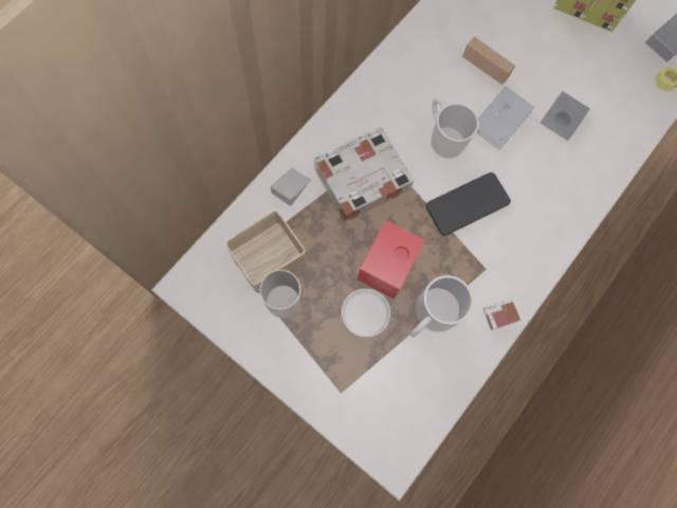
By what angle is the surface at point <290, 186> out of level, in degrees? Approx. 29 deg
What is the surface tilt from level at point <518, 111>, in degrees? Approx. 0 deg
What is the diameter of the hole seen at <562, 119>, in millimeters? Approx. 31 mm
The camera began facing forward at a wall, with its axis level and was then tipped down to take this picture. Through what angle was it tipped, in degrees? Approx. 74 deg
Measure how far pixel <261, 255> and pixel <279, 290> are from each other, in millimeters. Approx. 70 mm
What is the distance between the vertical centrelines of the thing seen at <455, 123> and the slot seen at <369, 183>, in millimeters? Approx. 181 mm
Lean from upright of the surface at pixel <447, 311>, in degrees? Approx. 90 deg
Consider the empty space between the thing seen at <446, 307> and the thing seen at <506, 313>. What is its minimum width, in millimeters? Approx. 38 mm
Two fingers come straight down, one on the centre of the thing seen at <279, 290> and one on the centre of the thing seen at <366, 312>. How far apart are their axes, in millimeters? Approx. 139 mm
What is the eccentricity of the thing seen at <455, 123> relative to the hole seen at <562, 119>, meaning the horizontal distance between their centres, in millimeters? Approx. 218 mm
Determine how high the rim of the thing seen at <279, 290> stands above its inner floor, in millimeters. Approx. 94 mm
